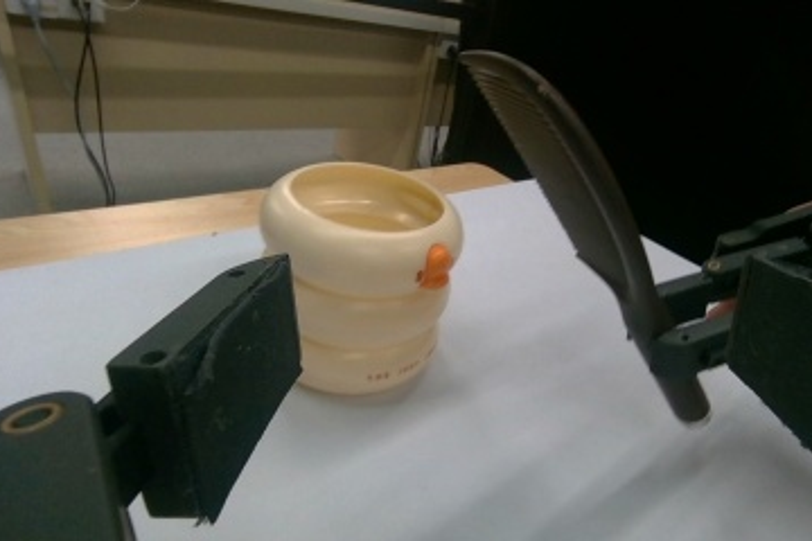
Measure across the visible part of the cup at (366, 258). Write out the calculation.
Actual span: about 12.6 cm
Edges: (347, 162), (392, 385)
Span in pixels = sqrt((392 - 347)^2 + (385 - 162)^2) = 227 px
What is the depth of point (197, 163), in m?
1.978
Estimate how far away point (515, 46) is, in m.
1.410
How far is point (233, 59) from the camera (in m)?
1.381
